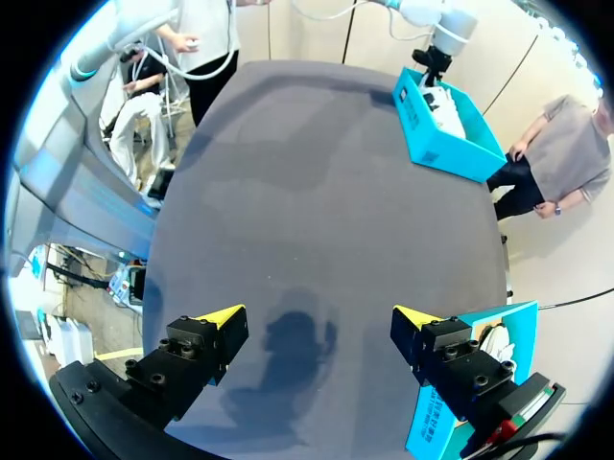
Tell me the distance from the viewpoint to point (x=198, y=262). Give it in inches. Leave out the unit. 14.3
Distance of point (x=371, y=276) from camera < 10 inches? Yes or no? No.
i need the depth for point (x=338, y=105)
Give it in inches. Leave out the unit. 21.4
distance camera point (x=344, y=200)
Give it in inches. Leave out the unit. 17.1
What's nearer the camera in this picture, point (x=406, y=234) or point (x=363, y=356)? point (x=363, y=356)
How much is the distance from point (x=406, y=234) to point (x=371, y=276) in inches? Leave out the unit. 5.0
How far away from the viewer does point (x=401, y=388) sit in inches? Leave out the unit. 12.4
If you measured straight from point (x=363, y=356) to point (x=401, y=388) with a ruler, what would you get in inches? Leave out the unit. 5.2
